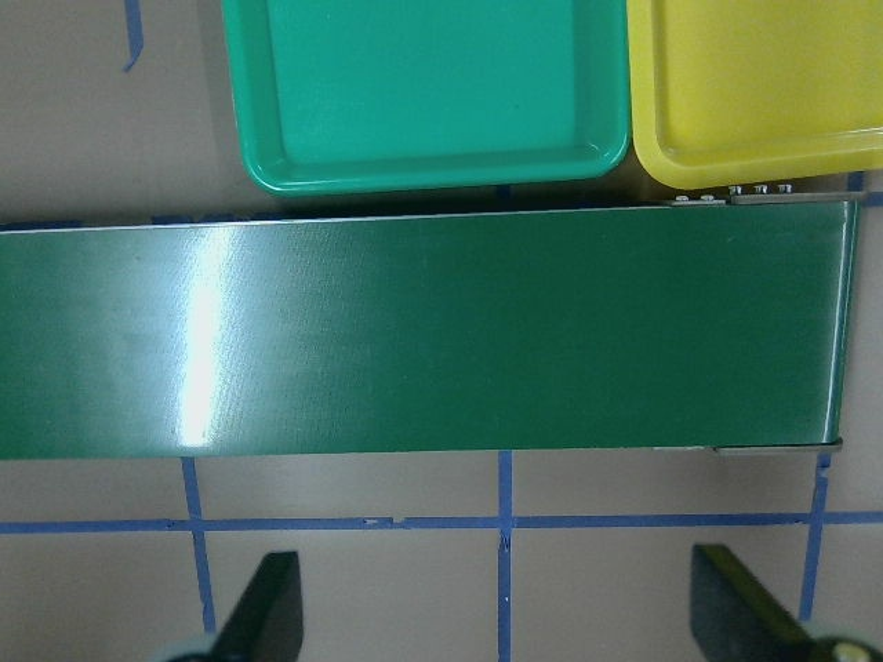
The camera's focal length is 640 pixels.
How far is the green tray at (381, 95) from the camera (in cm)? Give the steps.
Actual span ≈ 24.9 cm
Edge pixels: (235, 97), (627, 97)
Span in pixels = 627 - 235 = 392 px
Depth = focal length · actual span / span in pixels = 640 · 24.9 / 392 = 40.7 cm
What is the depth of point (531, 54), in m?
0.419
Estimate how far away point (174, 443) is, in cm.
42.0
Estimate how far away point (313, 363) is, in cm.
40.4
